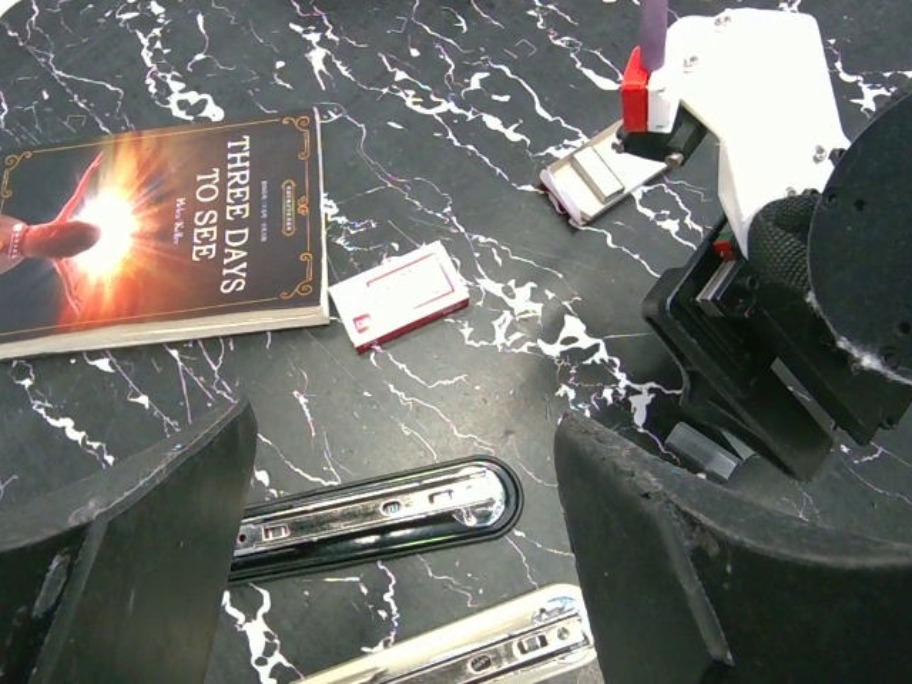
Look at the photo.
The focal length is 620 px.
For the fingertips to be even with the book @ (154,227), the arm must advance 20.5 cm.
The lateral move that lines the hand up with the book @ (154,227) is 14.8 cm to the left.
